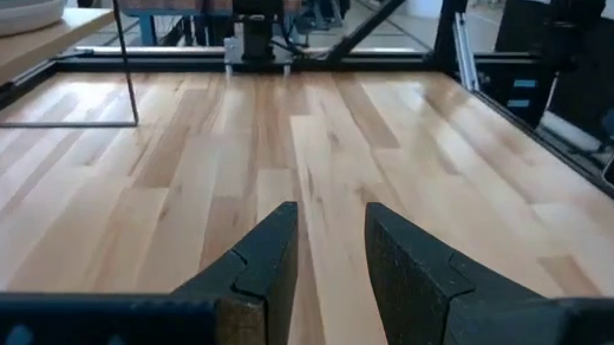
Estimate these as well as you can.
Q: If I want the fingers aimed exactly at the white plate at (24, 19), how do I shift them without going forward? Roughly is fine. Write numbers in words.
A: Nine inches left, two inches up.
